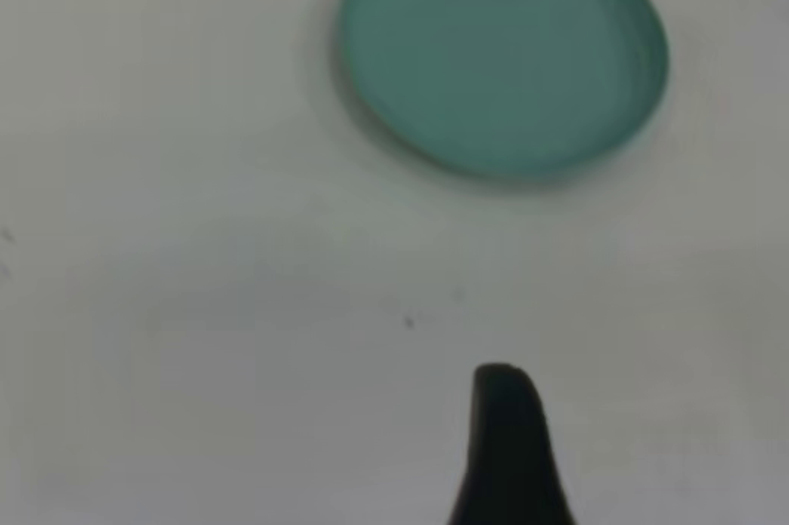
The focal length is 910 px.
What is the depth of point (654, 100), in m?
0.520
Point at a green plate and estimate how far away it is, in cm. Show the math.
Location: (500, 42)
Edges: (338, 48), (666, 48)
Span in the image = 666 - 338 = 328 px
Real span ~ 19.3 cm
Depth = focal length * real span / span in the image = 910 * 19.3 / 328 = 53.5 cm
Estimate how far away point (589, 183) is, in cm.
51.1
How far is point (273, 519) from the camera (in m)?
0.413
